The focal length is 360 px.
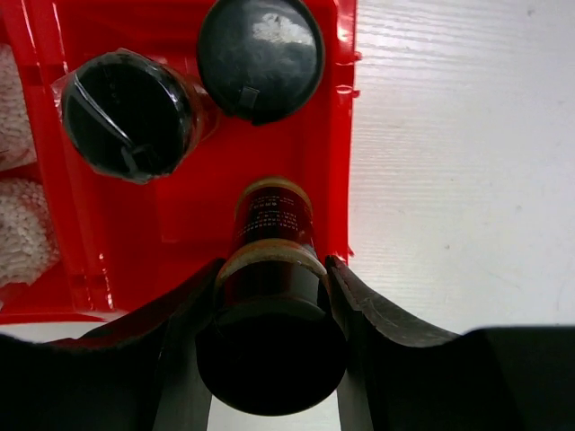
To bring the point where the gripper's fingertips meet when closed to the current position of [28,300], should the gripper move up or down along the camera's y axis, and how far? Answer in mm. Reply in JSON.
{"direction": "down", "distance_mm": 31}

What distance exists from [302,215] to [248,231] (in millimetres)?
25

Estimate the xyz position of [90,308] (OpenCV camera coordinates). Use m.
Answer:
(-0.097, 0.044, 0.171)

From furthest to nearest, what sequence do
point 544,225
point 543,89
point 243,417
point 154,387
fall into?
point 243,417 → point 544,225 → point 543,89 → point 154,387

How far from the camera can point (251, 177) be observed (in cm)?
23.1

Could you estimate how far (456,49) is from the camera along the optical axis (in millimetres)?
217

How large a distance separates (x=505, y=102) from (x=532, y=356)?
0.246m

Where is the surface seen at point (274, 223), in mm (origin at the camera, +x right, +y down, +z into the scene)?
(-5, 2, 128)

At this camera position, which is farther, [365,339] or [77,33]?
[77,33]

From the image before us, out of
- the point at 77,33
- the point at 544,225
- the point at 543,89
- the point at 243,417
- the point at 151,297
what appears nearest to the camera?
the point at 77,33

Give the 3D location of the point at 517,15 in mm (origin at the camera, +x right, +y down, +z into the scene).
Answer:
(138, -123, 213)

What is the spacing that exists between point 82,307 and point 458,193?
239 mm

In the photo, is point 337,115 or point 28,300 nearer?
point 337,115

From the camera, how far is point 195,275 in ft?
0.396

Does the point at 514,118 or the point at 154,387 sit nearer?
the point at 154,387

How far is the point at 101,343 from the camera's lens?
63 mm

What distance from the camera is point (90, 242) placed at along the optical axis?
0.160m

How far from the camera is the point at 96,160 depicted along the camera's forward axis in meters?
0.117

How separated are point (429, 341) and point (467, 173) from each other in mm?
216

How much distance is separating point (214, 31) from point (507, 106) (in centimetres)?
20.6

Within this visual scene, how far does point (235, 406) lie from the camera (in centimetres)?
9.7

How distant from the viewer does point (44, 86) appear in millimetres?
136

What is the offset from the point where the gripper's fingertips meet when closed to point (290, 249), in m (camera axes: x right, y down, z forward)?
(0.006, -0.009, -0.035)

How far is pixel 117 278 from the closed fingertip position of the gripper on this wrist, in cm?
8.3

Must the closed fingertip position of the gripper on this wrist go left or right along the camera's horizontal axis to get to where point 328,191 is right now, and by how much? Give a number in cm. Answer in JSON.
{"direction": "right", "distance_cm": 2.3}

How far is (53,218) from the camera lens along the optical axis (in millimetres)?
155

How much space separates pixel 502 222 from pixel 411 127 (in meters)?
0.101
